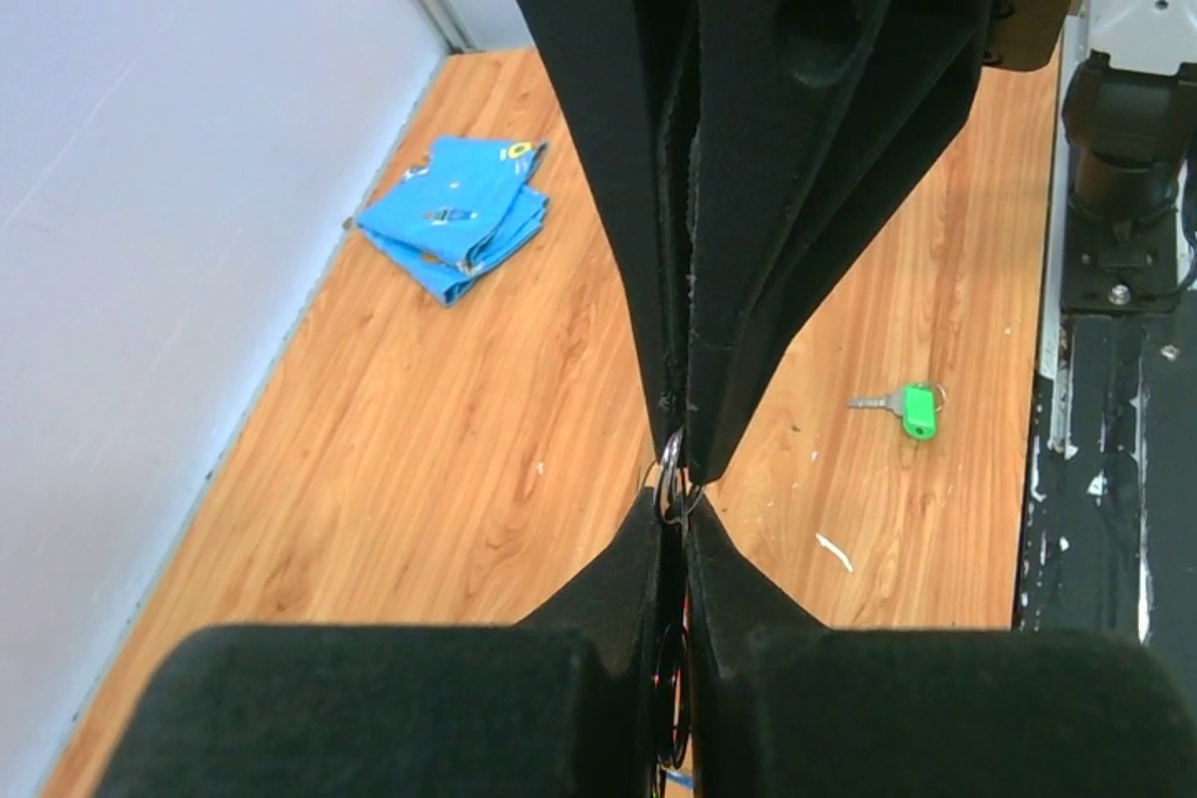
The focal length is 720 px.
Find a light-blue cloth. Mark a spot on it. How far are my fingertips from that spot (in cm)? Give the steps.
Where the fingertips would meet: pixel (675, 496), depth ≈ 14.9 cm
Light-blue cloth: pixel (458, 216), depth ≈ 72.7 cm
Ahead = object depth − fingertip depth = 72.7 − 14.9 = 57.8 cm
Right of the fingertips ≈ -22.4 cm
Down from the fingertips ≈ -21.1 cm
Total distance = √(ahead² + right² + down²) = √(57.8² + (-22.4)² + (-21.1)²) = 65.5 cm
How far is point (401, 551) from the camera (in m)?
0.584
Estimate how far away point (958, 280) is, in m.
0.542
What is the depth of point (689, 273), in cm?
9.6
